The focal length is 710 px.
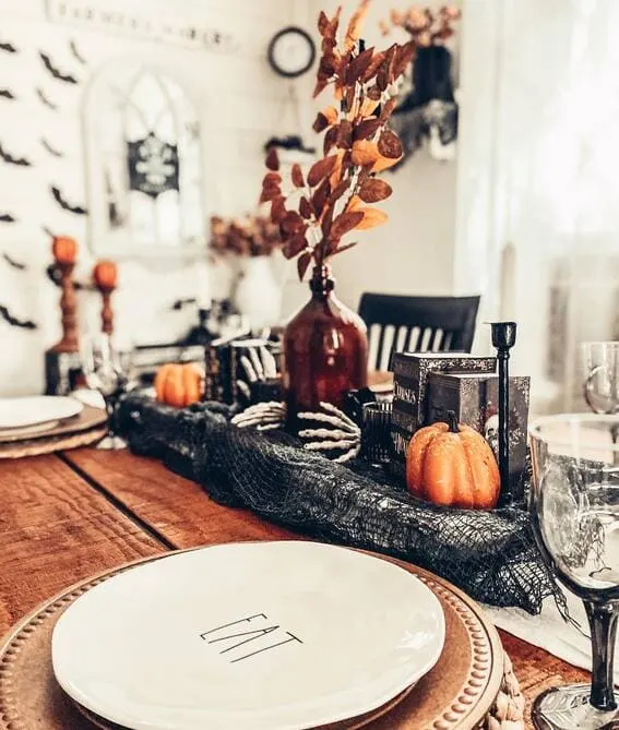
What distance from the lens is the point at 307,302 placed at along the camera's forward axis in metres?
1.08

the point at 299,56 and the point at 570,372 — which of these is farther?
the point at 299,56

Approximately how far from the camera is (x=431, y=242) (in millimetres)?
3145

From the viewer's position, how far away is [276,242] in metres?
3.57

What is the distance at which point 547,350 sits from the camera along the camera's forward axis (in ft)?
8.77

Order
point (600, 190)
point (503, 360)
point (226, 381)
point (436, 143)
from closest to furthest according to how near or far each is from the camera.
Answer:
point (503, 360) < point (226, 381) < point (600, 190) < point (436, 143)

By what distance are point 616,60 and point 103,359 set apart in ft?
6.56

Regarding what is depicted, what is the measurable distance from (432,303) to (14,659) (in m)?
1.52

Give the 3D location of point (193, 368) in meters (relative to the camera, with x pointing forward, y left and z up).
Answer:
(1.37, 0.22, -0.01)

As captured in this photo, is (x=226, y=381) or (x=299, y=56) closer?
(x=226, y=381)

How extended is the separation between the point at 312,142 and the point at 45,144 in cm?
141

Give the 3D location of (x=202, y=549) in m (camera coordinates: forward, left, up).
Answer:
(0.66, 0.10, -0.17)

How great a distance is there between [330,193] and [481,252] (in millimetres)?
2001

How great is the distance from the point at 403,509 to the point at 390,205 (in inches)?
110

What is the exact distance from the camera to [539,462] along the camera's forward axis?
0.49 m

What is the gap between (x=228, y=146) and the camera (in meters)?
3.57

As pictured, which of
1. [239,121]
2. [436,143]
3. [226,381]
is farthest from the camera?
[239,121]

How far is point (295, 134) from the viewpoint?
379cm

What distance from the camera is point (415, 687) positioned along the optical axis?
1.55ft

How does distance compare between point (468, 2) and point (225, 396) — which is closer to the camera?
point (225, 396)

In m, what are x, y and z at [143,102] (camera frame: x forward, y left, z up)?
(3.34, 0.78, 1.23)

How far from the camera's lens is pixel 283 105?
374 cm

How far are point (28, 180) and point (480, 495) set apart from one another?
2855 mm
